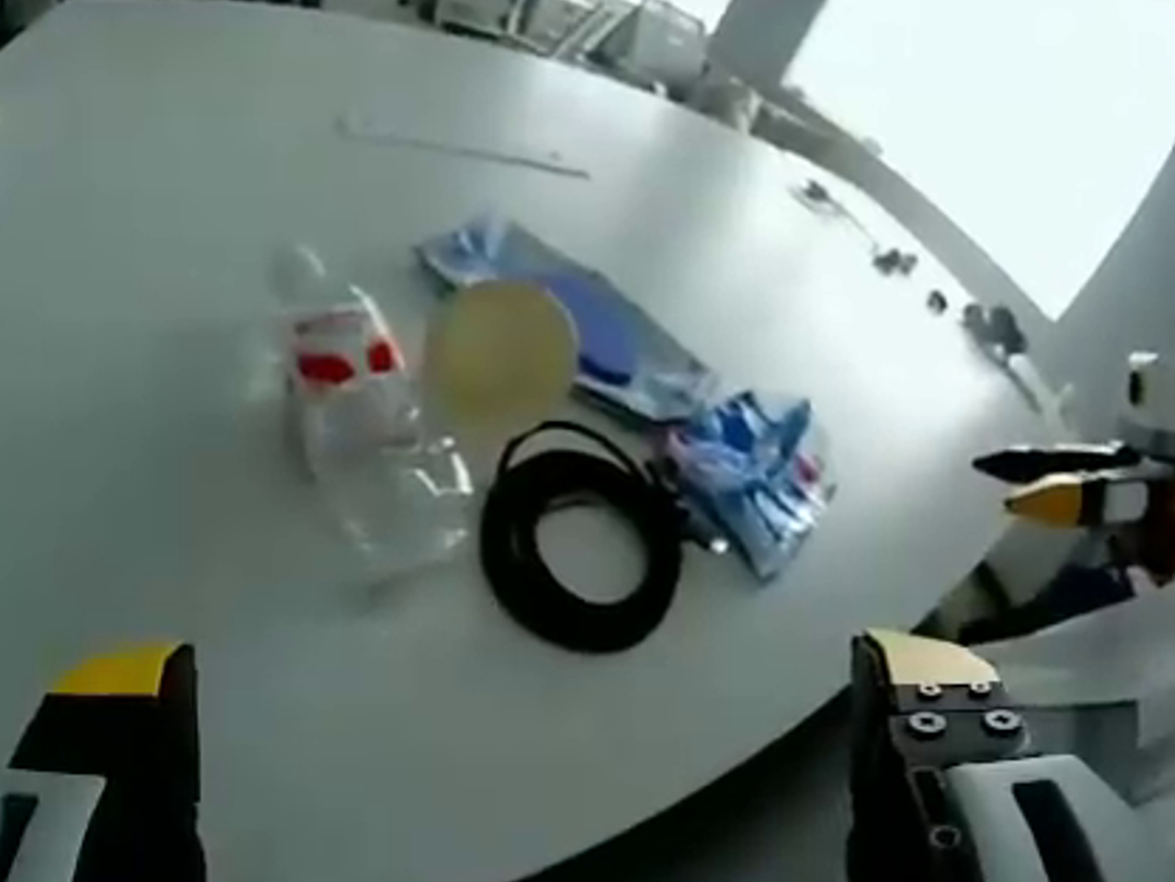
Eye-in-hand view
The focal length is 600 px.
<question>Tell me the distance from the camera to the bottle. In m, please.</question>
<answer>About 0.271 meters from the camera.</answer>
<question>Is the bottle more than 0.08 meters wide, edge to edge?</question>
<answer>nope</answer>
